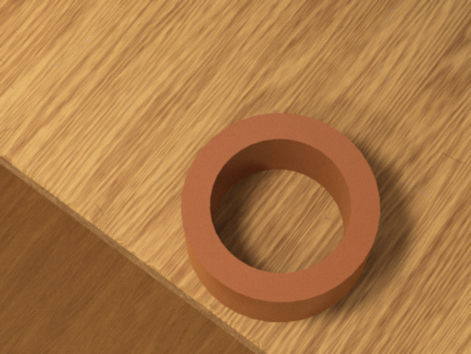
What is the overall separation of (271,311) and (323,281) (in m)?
0.036

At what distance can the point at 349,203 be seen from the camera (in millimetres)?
622

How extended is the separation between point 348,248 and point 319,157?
0.057 m

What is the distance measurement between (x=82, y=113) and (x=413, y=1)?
0.215 meters

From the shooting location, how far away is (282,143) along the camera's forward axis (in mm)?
632

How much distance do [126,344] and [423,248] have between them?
963 millimetres

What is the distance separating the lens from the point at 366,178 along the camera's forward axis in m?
0.618

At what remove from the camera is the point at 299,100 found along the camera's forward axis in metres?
0.686

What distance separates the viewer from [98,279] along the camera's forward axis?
159.5 centimetres

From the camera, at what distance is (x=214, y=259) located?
0.603 metres

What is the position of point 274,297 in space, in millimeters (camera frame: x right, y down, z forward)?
(20, 63, 595)

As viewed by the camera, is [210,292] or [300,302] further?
[210,292]

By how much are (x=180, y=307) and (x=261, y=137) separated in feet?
3.213

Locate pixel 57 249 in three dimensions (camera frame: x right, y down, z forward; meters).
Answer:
(-0.252, 0.102, 1.610)

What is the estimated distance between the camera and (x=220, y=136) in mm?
626

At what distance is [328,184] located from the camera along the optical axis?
0.655m

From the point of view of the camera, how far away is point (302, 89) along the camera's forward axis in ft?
2.258

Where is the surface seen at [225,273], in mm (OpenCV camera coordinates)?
(-5, 51, 600)

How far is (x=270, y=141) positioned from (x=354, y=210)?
0.199 ft
